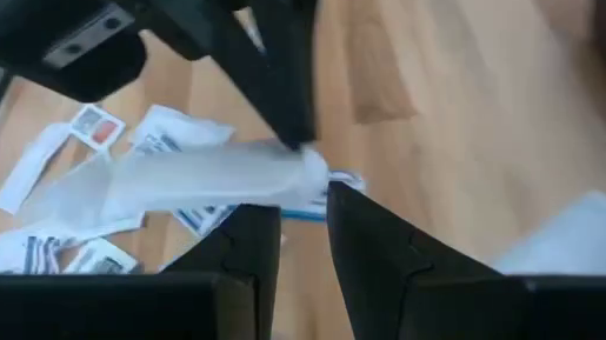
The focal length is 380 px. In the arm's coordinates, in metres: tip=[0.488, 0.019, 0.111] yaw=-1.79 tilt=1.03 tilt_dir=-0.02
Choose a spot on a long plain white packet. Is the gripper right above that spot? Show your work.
Long plain white packet: pixel (255, 173)
Going straight down, the gripper lands at: (360, 292)
Gap right in the picture ~ -0.017 m
Gap up in the picture ~ 0.012 m
Picture right, in the arm's axes = (cos(yaw), sin(yaw)) = (cos(-1.79), sin(-1.79)) = (-0.217, -0.976)
Picture up, in the arm's axes = (-sin(yaw), cos(yaw)) = (0.976, -0.217)
Move = gap right * picture right + gap up * picture up = -0.017 * (-0.217, -0.976) + 0.012 * (0.976, -0.217) = (0.015, 0.014) m
Goal = tip + move = (0.488, 0.019) + (0.015, 0.014) = (0.503, 0.033) m
Length of the move = sqrt(0.015**2 + 0.014**2) = 0.021 m
Lined up (within 0.02 m)? 0.021 >= 0.02, so no
